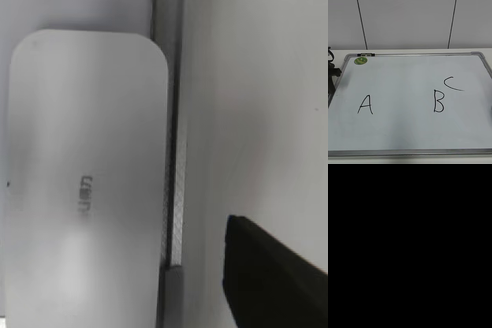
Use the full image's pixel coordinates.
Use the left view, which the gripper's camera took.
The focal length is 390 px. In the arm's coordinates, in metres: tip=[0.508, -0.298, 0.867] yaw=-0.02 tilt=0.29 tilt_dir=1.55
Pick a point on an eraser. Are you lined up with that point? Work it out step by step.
Eraser: pixel (84, 193)
Where the gripper would land: (108, 217)
Gap right in the image ~ -0.009 m
Gap up in the image ~ 0.009 m
Image right, in the arm's axes = (cos(yaw), sin(yaw)) = (cos(-0.02), sin(-0.02)) = (1.000, -0.020)
Image up, in the arm's axes = (-sin(yaw), cos(yaw)) = (0.020, 1.000)
Move = gap right * image right + gap up * image up = -0.009 * (1.000, -0.020) + 0.009 * (0.020, 1.000) = (-0.009, 0.009) m
New position = tip + move = (0.508, -0.298) + (-0.009, 0.009) = (0.499, -0.289) m
Length of the move = sqrt((-0.009)**2 + 0.009**2) = 0.013 m
Lined up (within 0.02 m)? 0.013 < 0.02, so yes
